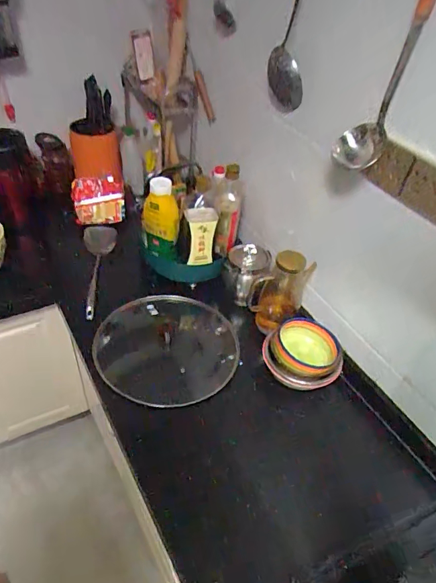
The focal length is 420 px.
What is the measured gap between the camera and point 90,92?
1310mm

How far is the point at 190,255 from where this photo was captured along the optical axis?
113.7 centimetres

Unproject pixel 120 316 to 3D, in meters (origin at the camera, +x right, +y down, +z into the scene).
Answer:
(-0.261, 0.070, 1.119)

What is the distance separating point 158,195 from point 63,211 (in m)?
0.495

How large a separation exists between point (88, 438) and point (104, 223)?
2.610ft

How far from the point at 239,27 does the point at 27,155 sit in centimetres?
80.2

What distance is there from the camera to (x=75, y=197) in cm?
134.6

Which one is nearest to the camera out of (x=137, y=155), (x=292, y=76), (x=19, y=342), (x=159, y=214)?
(x=292, y=76)

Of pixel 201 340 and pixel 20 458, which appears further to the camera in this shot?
pixel 20 458

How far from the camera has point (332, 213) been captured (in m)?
1.180

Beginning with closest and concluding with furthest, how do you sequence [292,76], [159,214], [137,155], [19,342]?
[292,76] < [159,214] < [19,342] < [137,155]

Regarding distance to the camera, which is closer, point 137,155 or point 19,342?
point 19,342

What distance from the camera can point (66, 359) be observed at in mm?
1341

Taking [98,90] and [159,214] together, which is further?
[98,90]

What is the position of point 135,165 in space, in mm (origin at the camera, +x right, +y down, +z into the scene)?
(-278, -408, 1468)

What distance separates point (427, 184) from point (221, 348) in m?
0.621

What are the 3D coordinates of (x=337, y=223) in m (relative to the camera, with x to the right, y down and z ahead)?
(0.324, -0.177, 1.210)

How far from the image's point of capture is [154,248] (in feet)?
3.777

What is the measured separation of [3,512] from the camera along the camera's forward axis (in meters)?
1.409

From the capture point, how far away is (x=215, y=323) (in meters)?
1.155

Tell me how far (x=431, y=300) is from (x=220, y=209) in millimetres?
535

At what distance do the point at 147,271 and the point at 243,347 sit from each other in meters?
0.341

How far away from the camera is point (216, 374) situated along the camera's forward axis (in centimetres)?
110.1
